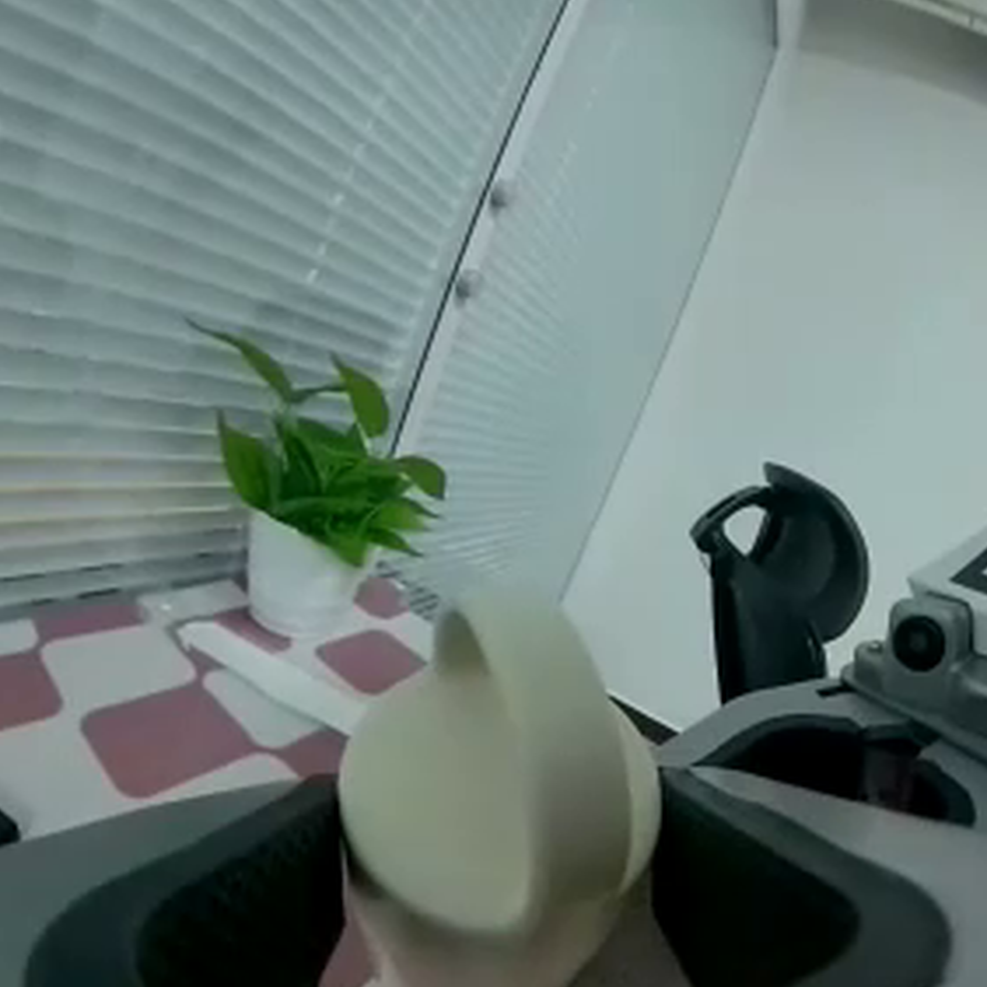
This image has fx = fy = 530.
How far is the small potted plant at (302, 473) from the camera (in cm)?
39.1
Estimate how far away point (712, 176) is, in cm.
124.1
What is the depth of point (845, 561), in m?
0.522
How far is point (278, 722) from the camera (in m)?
0.310
